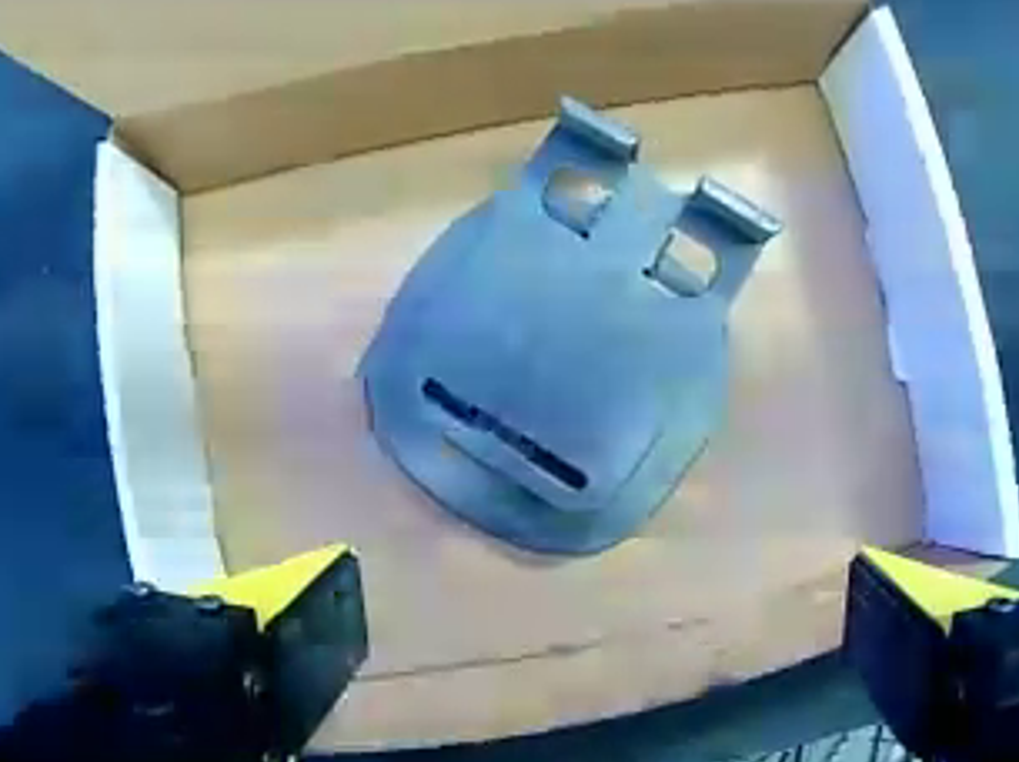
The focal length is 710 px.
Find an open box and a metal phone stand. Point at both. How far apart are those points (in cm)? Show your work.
Open box: at (937, 309), depth ≈ 15.4 cm
Metal phone stand: at (536, 386), depth ≈ 15.3 cm
Gap across the image ≈ 9.4 cm
Depth gap = 15.4 - 15.3 = 0.1 cm
Total distance = √(gap across the image² + depth gap²) = √(9.4² + 0.1²) = 9.4 cm
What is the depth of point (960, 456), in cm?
14.9
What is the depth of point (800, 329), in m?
0.179
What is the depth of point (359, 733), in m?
0.128
